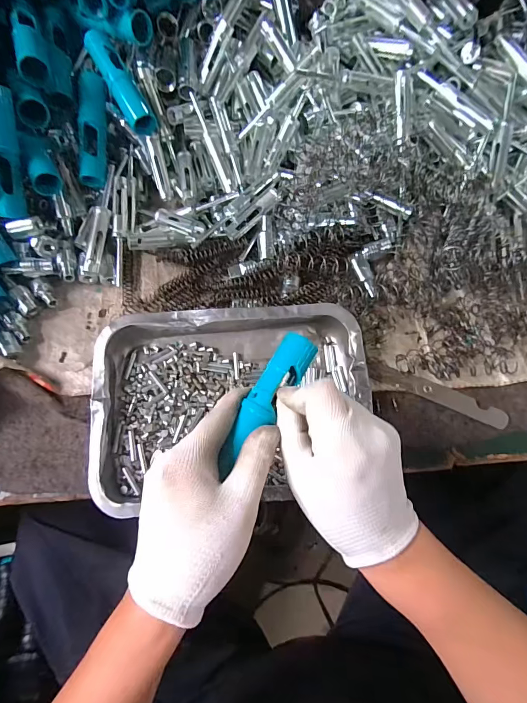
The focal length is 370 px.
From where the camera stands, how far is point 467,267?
1.347 feet

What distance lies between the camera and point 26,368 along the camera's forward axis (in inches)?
14.92

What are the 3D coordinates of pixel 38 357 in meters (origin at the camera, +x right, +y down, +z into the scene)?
(-0.246, 0.007, 0.400)

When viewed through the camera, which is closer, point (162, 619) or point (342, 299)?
point (162, 619)

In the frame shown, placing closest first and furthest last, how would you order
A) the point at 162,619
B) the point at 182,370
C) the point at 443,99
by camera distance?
the point at 162,619 < the point at 182,370 < the point at 443,99

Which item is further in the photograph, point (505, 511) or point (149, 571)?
point (505, 511)

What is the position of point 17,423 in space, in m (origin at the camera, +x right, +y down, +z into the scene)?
(-0.249, 0.072, 0.370)

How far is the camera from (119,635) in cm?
21.0

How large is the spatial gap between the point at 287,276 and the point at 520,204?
0.285 metres

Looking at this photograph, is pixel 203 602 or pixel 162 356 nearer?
pixel 203 602

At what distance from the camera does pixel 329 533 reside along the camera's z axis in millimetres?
243

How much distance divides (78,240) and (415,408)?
0.413m

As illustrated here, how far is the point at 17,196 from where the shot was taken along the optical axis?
39.5cm

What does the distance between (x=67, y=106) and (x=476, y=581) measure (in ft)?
1.992

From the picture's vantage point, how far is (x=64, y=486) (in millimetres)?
342

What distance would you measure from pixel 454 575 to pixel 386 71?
1.730 feet

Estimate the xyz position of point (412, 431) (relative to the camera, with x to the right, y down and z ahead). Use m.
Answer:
(0.147, 0.079, 0.361)

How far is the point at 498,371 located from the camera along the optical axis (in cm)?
37.2

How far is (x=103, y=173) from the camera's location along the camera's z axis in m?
0.432

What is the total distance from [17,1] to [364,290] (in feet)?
1.644

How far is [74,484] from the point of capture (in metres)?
0.345

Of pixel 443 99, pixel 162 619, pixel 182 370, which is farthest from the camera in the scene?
pixel 443 99

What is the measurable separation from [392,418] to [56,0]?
1.999ft
